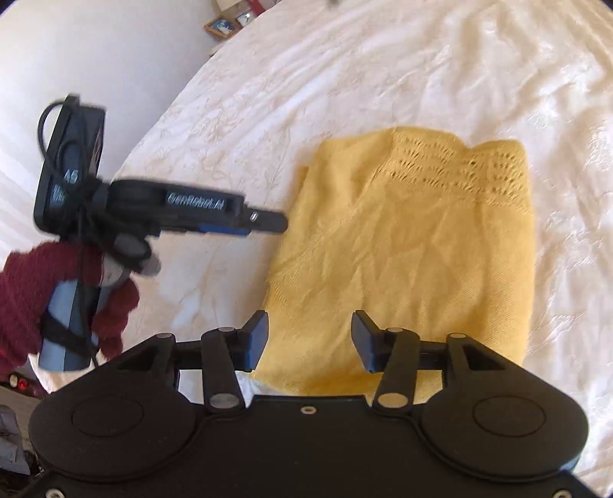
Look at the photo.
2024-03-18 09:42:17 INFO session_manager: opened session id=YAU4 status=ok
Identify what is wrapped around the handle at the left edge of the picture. It is a hand that looks to be in a dark red glove or fuzzy covering.
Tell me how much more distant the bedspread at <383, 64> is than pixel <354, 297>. About 12.4 cm
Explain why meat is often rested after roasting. Resting lets the juices settle and redistribute, so less of them run out when the meat is cut.
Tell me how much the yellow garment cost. I can't tell what the yellow garment cost from the photo.
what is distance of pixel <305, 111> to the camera About 33.8 cm
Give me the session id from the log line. YAU4
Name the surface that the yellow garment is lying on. A whitish bedspread
